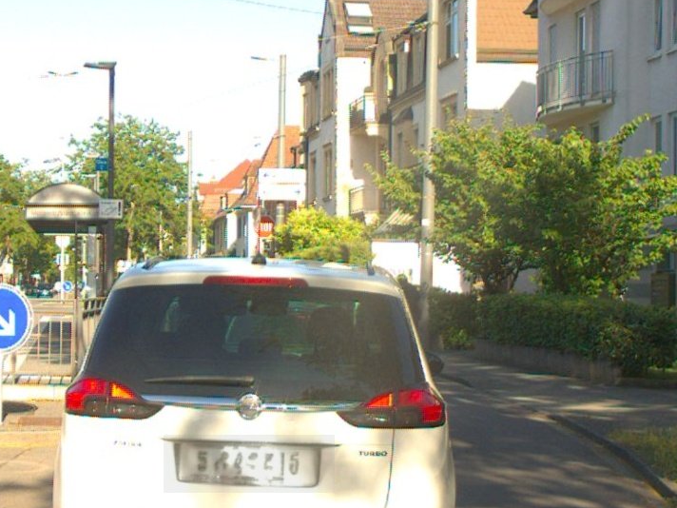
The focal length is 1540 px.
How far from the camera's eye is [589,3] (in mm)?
38116

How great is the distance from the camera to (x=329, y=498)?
21.0 ft

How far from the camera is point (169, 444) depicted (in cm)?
636

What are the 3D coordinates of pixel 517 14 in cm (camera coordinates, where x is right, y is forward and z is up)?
(578, 5100, 742)

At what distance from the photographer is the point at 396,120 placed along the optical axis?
61562mm

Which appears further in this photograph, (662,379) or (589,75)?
(589,75)

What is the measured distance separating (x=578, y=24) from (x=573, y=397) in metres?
19.1

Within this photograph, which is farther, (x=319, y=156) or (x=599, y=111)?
(x=319, y=156)

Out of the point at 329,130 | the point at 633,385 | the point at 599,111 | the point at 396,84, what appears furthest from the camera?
the point at 329,130

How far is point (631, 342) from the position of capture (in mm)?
23965

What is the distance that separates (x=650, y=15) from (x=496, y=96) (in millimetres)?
15302

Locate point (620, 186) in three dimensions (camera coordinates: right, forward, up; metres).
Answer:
(5.61, 31.51, 1.27)

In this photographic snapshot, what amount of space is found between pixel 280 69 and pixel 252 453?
53905mm

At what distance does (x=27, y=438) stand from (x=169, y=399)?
8.48 m

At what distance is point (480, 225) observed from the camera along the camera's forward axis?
35192 mm

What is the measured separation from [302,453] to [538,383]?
18.3 m

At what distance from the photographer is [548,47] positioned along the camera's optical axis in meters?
41.4

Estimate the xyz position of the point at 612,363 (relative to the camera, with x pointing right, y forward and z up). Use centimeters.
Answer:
(417, 2407, -161)

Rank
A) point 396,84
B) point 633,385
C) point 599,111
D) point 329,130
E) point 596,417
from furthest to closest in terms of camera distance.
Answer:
point 329,130
point 396,84
point 599,111
point 633,385
point 596,417

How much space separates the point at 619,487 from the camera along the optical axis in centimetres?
1262

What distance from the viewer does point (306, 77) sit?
249 ft

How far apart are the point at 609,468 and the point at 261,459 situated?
8147mm
